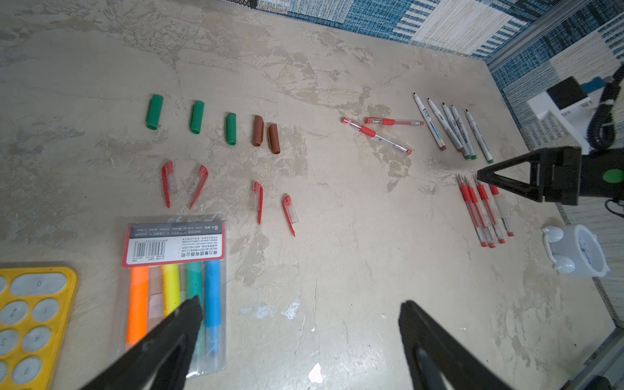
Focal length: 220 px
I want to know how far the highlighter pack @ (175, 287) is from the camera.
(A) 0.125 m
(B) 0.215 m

B

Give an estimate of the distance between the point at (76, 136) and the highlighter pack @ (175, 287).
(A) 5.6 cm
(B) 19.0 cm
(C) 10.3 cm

B

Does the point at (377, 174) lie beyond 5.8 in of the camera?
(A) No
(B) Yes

B

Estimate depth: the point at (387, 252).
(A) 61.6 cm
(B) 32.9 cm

B

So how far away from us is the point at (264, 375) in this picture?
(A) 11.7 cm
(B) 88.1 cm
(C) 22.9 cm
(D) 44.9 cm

C

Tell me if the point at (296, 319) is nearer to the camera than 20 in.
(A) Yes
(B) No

A

